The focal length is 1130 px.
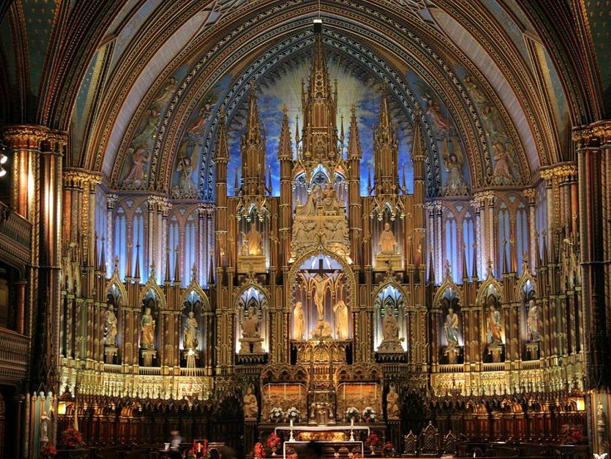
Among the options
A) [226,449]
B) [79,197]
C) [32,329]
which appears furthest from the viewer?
[79,197]

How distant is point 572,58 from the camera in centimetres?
3615

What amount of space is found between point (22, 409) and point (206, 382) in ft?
41.2

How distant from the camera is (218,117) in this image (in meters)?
50.0

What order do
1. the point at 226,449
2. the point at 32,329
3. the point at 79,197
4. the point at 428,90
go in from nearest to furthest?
the point at 226,449, the point at 32,329, the point at 79,197, the point at 428,90

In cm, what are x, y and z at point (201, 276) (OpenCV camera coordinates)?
(-444, 202, 4815)

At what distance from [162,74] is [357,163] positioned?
29.2 ft

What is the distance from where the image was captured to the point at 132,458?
131ft

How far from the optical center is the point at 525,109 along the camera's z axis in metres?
43.6

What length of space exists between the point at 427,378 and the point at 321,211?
809 cm

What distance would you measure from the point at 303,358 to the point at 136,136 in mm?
11544

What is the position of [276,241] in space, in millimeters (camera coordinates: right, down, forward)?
(-1192, 511, 46768)

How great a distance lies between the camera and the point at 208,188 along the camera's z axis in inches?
1944

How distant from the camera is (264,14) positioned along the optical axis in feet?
160

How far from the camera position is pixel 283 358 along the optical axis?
45.4 meters

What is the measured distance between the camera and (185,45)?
154 ft

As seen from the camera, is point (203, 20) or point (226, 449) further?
point (203, 20)

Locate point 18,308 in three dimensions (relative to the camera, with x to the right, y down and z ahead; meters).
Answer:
(-8.89, 2.45, 35.14)

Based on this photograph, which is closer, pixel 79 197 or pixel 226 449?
pixel 226 449

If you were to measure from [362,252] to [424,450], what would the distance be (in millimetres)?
9086

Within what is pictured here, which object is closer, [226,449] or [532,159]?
[226,449]

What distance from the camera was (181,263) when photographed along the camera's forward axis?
1880 inches

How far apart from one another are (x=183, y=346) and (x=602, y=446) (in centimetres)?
1889
